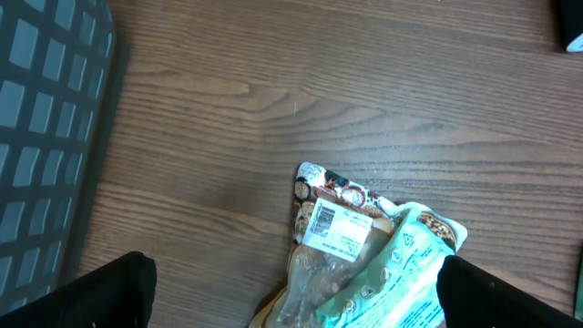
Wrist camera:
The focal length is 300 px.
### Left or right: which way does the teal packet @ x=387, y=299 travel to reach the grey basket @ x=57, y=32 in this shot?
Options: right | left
left

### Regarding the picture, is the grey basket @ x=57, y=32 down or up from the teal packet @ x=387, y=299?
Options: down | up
up

